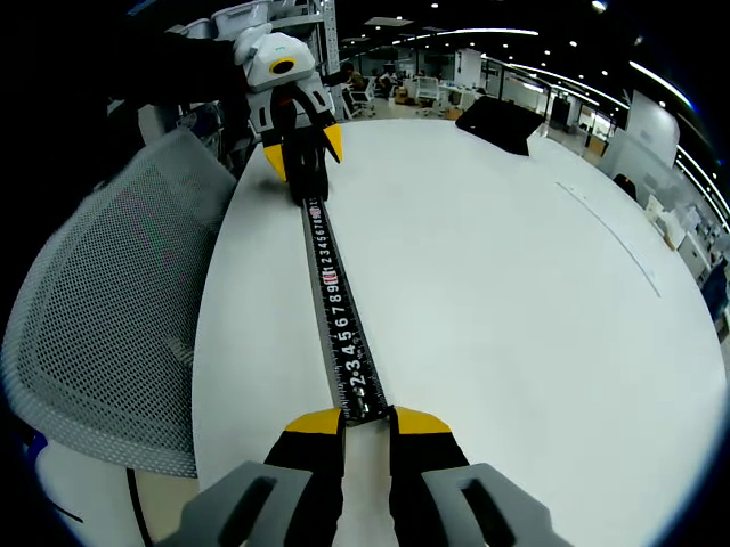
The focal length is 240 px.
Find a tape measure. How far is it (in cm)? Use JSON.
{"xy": [350, 367], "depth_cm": 13.4}
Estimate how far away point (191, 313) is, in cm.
18.9
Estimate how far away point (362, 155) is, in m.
0.354
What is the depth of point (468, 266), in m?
0.193
